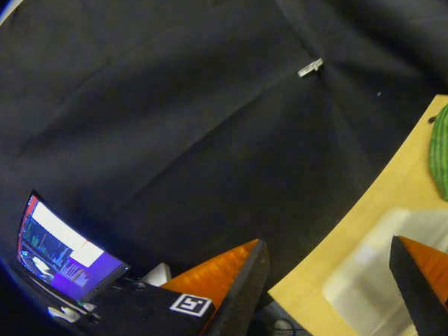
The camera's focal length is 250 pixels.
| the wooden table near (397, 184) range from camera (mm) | 486 |
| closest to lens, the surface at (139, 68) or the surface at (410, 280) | surface at (410, 280) |
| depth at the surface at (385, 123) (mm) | 857 |
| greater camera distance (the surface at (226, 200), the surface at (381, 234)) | surface at (226, 200) |
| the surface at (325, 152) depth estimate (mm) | 957 |
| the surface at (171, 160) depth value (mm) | 871 |
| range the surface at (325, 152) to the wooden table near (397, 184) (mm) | 488 |
